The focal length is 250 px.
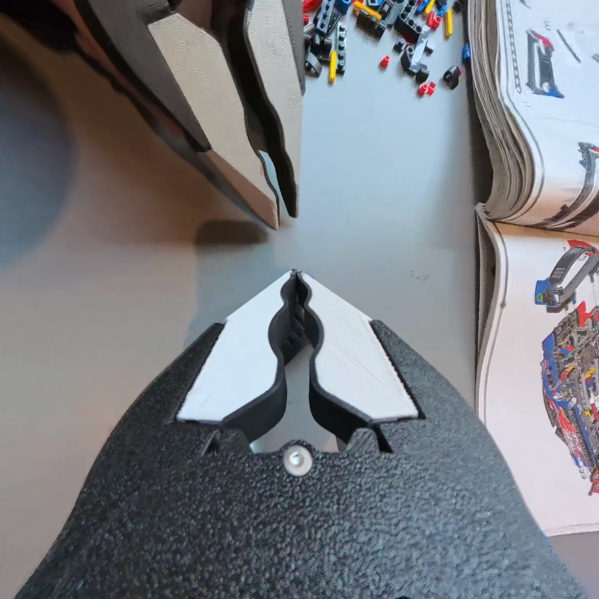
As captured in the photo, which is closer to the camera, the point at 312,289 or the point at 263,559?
the point at 263,559

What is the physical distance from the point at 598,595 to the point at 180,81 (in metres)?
0.465

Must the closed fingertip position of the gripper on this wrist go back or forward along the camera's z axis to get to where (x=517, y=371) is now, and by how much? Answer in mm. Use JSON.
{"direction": "forward", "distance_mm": 54}

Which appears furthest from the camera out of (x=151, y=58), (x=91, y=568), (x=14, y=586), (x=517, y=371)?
(x=517, y=371)

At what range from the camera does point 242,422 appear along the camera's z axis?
0.211ft

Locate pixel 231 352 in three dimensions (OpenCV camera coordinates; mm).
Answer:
(-22, 17, 83)

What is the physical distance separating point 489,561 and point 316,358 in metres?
0.052

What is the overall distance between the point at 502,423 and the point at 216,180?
28.9 centimetres

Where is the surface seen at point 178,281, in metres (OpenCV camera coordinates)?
(-0.079, -0.012, 0.163)

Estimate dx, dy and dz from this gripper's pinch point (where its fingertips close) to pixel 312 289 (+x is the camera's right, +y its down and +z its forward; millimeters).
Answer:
(6, 9, -35)

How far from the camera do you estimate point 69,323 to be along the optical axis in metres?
0.149

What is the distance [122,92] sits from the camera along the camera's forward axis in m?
0.165

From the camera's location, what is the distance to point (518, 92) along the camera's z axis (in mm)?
202

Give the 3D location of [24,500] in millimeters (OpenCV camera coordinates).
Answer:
(-151, 110, 138)

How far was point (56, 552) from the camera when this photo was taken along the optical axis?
0.043m

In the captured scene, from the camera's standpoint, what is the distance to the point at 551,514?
0.207 metres

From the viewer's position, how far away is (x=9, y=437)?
0.139m

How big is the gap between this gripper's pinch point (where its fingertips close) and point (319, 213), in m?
0.063

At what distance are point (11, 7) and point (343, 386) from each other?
29.1 centimetres

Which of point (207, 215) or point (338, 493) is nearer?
point (338, 493)

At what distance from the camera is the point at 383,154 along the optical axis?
0.203m

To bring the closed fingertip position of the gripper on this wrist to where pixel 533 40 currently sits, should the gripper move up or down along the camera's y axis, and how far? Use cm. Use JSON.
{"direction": "up", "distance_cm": 21.9}

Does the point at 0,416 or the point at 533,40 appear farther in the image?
the point at 533,40

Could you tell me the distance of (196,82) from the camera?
0.102 metres

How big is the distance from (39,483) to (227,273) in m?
0.157

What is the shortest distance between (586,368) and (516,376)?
0.073 metres

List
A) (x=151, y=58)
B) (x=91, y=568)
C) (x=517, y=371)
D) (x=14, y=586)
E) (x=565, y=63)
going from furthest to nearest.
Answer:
1. (x=565, y=63)
2. (x=517, y=371)
3. (x=14, y=586)
4. (x=151, y=58)
5. (x=91, y=568)
